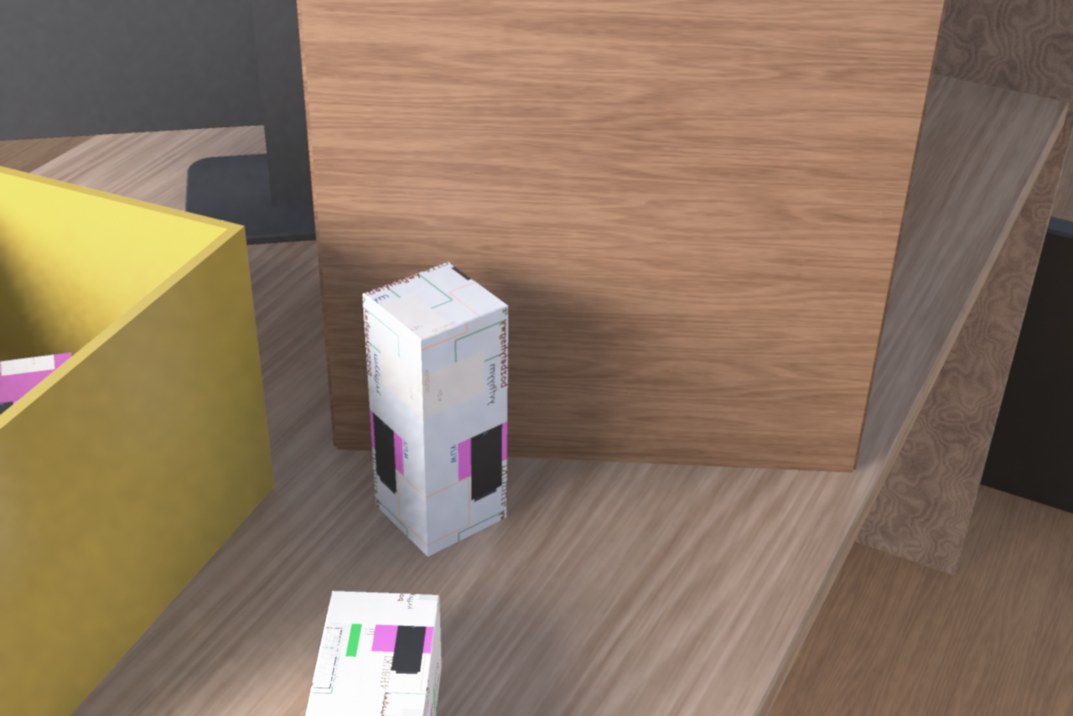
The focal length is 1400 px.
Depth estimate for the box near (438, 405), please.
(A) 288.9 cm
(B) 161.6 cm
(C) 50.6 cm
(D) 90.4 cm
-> (D) 90.4 cm
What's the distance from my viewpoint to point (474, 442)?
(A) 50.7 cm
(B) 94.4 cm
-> (B) 94.4 cm
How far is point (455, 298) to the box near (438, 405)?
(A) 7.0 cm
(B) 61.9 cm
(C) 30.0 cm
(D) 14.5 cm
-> (A) 7.0 cm
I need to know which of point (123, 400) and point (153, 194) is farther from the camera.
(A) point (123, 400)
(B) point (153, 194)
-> (B) point (153, 194)
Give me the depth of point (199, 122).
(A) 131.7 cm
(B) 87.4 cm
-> (A) 131.7 cm
